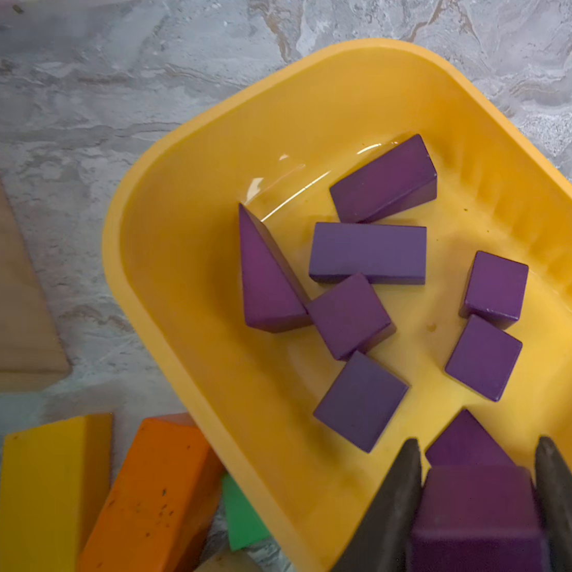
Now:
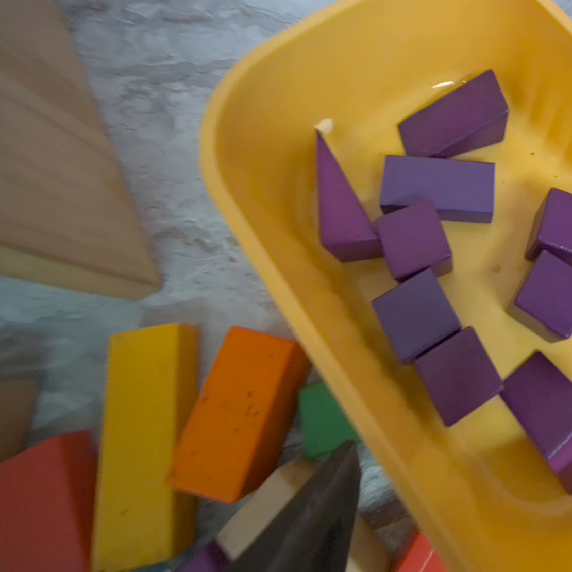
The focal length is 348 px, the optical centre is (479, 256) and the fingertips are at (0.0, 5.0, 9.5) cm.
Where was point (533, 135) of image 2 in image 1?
[464, 193]
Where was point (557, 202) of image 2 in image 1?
[483, 265]
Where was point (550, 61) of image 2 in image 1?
[473, 128]
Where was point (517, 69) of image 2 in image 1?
[445, 133]
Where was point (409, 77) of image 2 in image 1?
[339, 141]
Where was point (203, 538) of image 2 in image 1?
out of view
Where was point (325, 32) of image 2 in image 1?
[247, 110]
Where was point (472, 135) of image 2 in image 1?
[403, 198]
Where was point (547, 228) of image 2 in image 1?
[473, 291]
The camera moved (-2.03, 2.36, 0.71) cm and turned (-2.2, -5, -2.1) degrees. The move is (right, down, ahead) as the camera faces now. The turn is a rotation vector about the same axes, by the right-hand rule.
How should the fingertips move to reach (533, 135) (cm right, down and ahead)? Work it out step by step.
In image 1: (464, 193)
Lens distortion: small, but non-square pixels can throw off triangulation
Depth by eye ≈ 21.1 cm
Right of the camera ≈ 3.2 cm
Down from the camera ≈ -6.9 cm
Offset = (right, down, depth) − fingertips = (3.2, -6.9, 21.1) − (0.0, 5.0, 9.5) = (3.2, -11.9, 11.6) cm
Between the fingers? no
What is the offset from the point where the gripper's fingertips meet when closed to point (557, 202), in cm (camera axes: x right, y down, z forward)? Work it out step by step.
In image 1: (483, 265)
Lens distortion: small
Without the rotation = (483, 265) rotated by (2.2, 5, 2.1) degrees = (513, 252)
Parallax in y = 252 − 202 = 50 px
Pixels from centre = 252 − 256 = -4 px
Depth = (focal length × move down − pixels from centre × move ahead) / parallax = (348 × 2.36 − (-4) × 0.71) / 50 = (821.28 − (-2.84)) / 50 = 824.12 / 50 = 16.5 cm
Right of the camera ≈ 3.7 cm
Down from the camera ≈ -2.4 cm
Offset = (right, down, depth) − fingertips = (3.7, -2.4, 16.5) − (0.0, 5.0, 9.5) = (3.7, -7.4, 7.0) cm
Between the fingers? no
